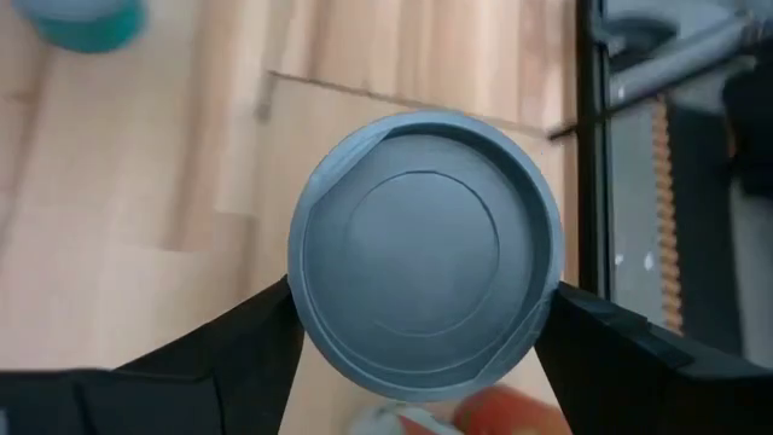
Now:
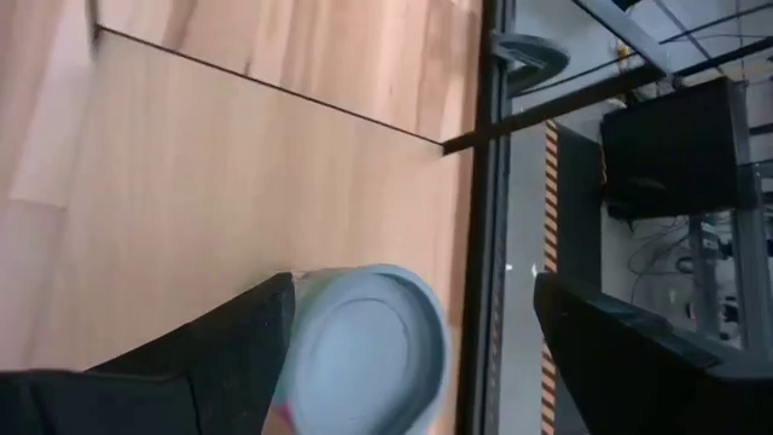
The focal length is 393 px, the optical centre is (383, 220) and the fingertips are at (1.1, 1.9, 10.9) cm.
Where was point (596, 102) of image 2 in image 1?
[714, 66]
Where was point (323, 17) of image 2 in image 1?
[426, 31]
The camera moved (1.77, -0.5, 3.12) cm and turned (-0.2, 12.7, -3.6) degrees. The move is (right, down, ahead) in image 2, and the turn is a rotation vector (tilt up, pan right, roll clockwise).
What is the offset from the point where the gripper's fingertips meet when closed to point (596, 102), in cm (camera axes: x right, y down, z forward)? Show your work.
Same point in image 1: (714, 66)
Lens distortion: small
Without the rotation = (714, 66) rotated by (0.2, -12.7, 3.6) degrees = (594, 102)
Parallax in x = 594 − 596 = -2 px, too small to triangulate
Estimated depth ≈ 19.2 cm
Right of the camera = (x − centre x) × depth / focal length = (596 − 383) × 19.2 / 393 = 10.4 cm
Down from the camera = (y − centre y) × depth / focal length = (102 − 220) × 19.2 / 393 = -5.8 cm
From the fingertips = (right, down, depth) − fingertips = (10.4, -5.8, 19.2) − (1.1, 1.9, 10.9) = (9.3, -7.7, 8.3) cm
Between the fingers? no
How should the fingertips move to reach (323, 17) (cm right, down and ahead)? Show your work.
Same point in image 1: (426, 31)
Lens distortion: small, but there's too little parallax to triangulate reliably
Estimated depth ≈ 28.5 cm
Right of the camera = (x − centre x) × depth / focal length = (323 − 383) × 28.5 / 393 = -4.4 cm
Down from the camera = (y − centre y) × depth / focal length = (17 − 220) × 28.5 / 393 = -14.7 cm
From the fingertips = (right, down, depth) − fingertips = (-4.4, -14.7, 28.5) − (1.1, 1.9, 10.9) = (-5.5, -16.6, 17.6) cm
Between the fingers? no
